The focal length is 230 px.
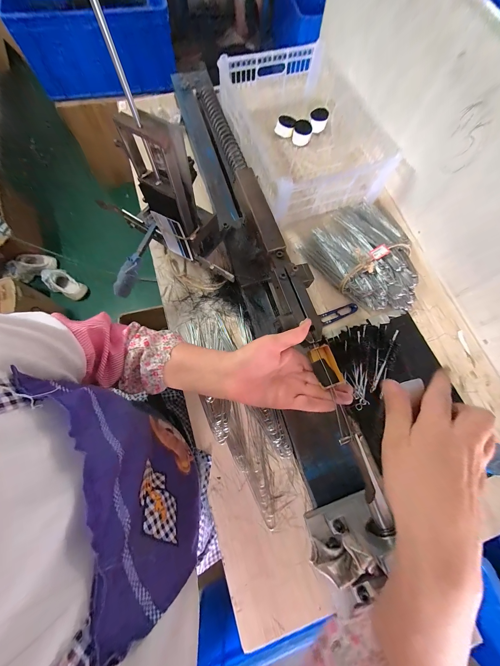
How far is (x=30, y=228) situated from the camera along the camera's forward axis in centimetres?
114.0

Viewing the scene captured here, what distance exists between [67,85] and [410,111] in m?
1.400

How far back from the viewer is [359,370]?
41.3cm

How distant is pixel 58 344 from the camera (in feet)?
0.810

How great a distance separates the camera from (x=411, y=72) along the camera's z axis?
0.451 m

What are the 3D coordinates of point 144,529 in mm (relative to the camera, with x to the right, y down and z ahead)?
(-94, 175, 203)

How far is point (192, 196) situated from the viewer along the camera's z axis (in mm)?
324

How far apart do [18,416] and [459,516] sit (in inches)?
12.62

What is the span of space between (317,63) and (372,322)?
0.645 m

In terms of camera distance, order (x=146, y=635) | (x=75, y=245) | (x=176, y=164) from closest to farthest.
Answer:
(x=146, y=635) < (x=176, y=164) < (x=75, y=245)

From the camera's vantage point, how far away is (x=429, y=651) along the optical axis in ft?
0.464

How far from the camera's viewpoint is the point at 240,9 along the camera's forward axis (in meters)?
1.349

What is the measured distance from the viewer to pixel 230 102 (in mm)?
592

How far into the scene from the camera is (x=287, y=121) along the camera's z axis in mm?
567

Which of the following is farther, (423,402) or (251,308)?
(251,308)

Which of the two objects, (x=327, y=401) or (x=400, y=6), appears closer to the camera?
(x=327, y=401)

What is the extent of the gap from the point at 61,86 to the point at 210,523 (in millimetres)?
1719

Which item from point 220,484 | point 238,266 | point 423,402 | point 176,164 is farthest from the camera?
point 238,266

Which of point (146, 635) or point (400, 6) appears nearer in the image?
point (146, 635)

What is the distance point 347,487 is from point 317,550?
0.291 feet

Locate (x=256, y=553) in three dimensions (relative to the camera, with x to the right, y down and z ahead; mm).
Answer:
(10, 351, 363)

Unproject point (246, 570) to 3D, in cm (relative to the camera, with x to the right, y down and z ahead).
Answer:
(-0.5, 37.0, 35.5)

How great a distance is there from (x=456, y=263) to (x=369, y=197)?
239 millimetres
